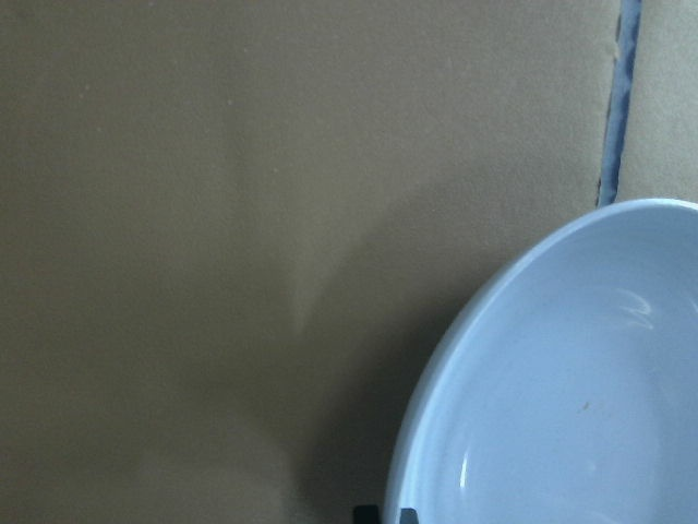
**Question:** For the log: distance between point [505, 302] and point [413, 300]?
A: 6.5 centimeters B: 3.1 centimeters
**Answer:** B: 3.1 centimeters

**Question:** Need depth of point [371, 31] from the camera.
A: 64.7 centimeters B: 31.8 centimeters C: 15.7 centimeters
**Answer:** C: 15.7 centimeters

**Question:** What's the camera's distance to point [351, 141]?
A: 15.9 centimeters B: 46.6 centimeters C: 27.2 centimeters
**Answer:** A: 15.9 centimeters

